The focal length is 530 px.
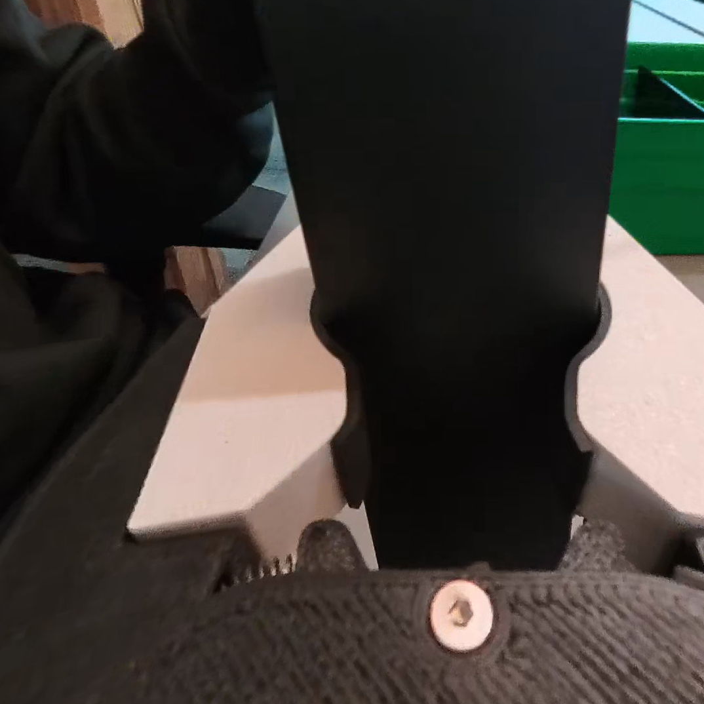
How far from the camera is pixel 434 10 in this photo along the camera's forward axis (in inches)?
2.23

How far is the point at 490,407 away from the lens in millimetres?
97

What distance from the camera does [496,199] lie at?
2.81 inches

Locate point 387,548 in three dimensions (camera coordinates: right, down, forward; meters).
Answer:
(0.011, 0.041, 0.124)

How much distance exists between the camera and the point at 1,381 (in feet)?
0.895

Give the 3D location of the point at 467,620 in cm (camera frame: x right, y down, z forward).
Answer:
(1.3, 2.6, 5.8)

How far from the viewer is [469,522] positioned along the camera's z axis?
11.6 cm

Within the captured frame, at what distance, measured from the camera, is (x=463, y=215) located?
0.074m

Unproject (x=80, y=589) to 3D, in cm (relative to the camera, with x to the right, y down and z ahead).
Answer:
(-2.6, 2.3, 6.8)

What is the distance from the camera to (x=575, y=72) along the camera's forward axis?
5.8cm

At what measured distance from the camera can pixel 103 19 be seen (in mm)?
705

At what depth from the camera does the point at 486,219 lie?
0.074 m
